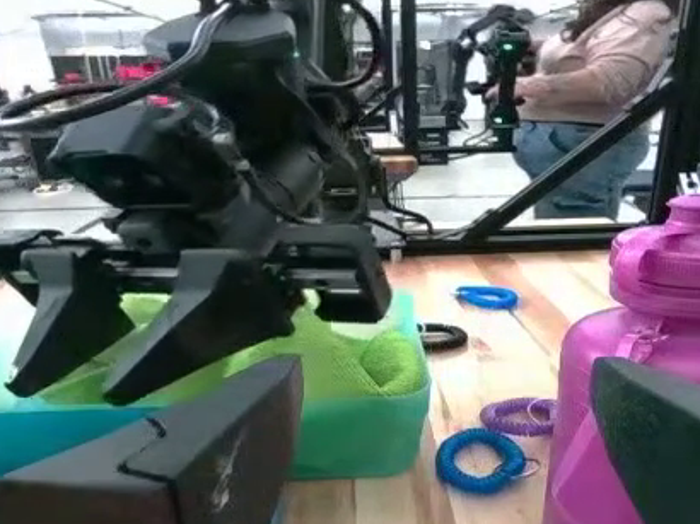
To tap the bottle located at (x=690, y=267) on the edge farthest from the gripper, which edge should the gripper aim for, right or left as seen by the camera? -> right
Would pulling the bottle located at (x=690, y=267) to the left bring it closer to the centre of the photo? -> yes
